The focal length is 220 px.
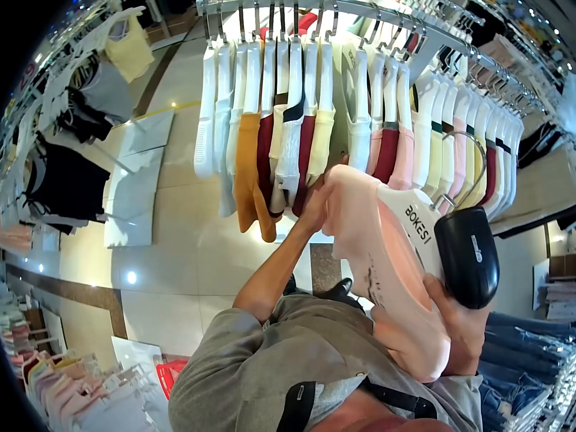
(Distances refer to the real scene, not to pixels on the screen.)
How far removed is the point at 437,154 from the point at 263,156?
1.014 ft

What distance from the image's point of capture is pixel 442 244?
0.558ft

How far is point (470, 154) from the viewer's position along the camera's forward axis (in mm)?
315

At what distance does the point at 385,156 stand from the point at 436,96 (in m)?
0.164

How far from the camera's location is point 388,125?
0.324m

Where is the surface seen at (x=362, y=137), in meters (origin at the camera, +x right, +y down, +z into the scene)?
(0.118, -0.132, 0.336)

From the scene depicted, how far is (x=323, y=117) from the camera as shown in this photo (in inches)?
12.81

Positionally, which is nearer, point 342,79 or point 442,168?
point 442,168

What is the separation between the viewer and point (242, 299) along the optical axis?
405 millimetres

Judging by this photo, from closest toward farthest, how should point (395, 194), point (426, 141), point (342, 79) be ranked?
point (395, 194)
point (426, 141)
point (342, 79)

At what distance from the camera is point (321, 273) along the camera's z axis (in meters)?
1.498

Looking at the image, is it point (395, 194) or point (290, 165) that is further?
point (290, 165)

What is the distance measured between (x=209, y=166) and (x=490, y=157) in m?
0.552

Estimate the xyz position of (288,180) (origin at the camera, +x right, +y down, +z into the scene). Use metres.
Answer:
(0.000, -0.056, 0.353)

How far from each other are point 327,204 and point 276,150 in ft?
0.520

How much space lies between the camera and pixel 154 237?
5.211 ft

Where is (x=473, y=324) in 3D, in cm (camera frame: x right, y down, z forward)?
(20.1, 11.9, 15.7)

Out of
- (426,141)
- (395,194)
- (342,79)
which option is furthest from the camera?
(342,79)

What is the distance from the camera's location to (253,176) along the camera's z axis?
1.144 feet

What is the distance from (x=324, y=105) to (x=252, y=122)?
0.386 ft

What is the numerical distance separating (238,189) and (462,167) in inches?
16.56

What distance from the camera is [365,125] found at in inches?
12.98

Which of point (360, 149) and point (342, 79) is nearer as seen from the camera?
point (360, 149)
